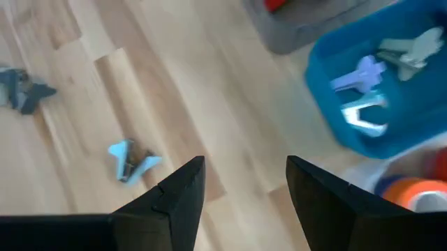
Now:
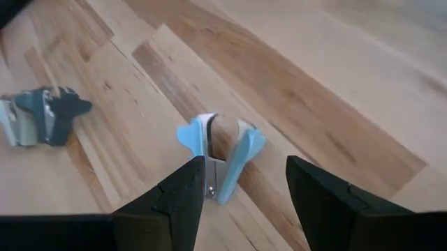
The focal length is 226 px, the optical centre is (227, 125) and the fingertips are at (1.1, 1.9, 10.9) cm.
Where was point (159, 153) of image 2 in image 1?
[100, 144]
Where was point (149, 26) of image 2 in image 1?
[111, 43]
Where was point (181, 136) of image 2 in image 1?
[113, 150]
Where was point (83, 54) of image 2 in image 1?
[53, 41]
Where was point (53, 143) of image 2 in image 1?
[22, 112]
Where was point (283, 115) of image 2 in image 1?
[175, 149]
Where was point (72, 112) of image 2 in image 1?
[40, 95]
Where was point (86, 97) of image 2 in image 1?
[53, 82]
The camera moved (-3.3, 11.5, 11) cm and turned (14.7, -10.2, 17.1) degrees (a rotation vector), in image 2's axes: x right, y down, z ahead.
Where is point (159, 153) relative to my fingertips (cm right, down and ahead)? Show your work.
Same point in image 1: (100, 144)
Lens distortion: small
Without the rotation = (100, 144) rotated by (-14.7, 10.2, -17.1) degrees = (160, 232)
Shift in y = 232 - 153 = 79 px
Pixels from centre = 232 - 125 = 107 px
Depth = (focal length * move down - pixels from centre * move ahead) / shift = (226 * 11.5 - 107 * 11) / 79 = (2599 - 1177) / 79 = 1422 / 79 = 18.0 cm
Right of the camera = (x - centre x) * depth / focal length = (159 - 227) * 18.0 / 226 = -5.4 cm
Down from the camera = (y - centre y) * depth / focal length = (153 - 125) * 18.0 / 226 = 2.2 cm
Offset = (right, down, depth) - fingertips = (-5.4, 2.2, 18.0) - (1.1, 1.9, 10.9) = (-6.5, 0.3, 7.1) cm
Would the fingertips close on that exact spot? no
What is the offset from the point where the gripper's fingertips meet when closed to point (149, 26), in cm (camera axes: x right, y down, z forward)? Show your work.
Same point in image 1: (111, 43)
Lens distortion: small
Without the rotation = (111, 43) rotated by (-14.7, 10.2, -17.1) degrees = (153, 135)
Shift in y = 135 - 26 = 109 px
Pixels from centre = 135 - 125 = 10 px
Depth = (focal length * move down - pixels from centre * move ahead) / shift = (226 * 11.5 - 10 * 11) / 109 = (2599 - 110) / 109 = 2489 / 109 = 22.8 cm
Right of the camera ≈ -8.0 cm
Down from the camera ≈ -10.1 cm
Offset = (right, down, depth) - fingertips = (-8.0, -10.1, 22.8) - (1.1, 1.9, 10.9) = (-9.1, -12.0, 11.9) cm
Would the fingertips close on that exact spot? no
